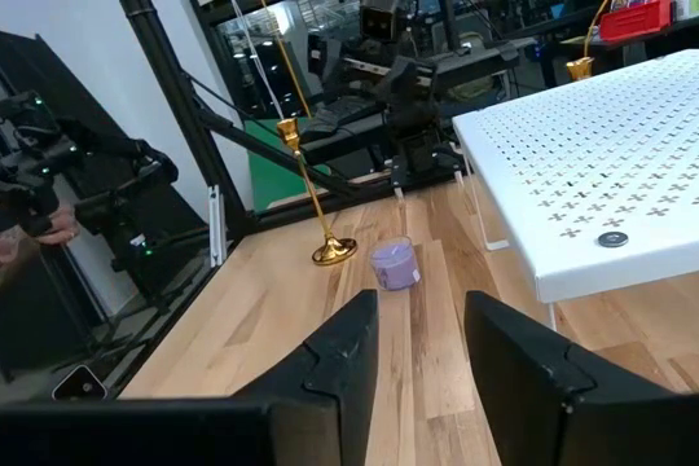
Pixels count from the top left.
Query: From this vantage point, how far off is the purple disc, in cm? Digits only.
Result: 45.3
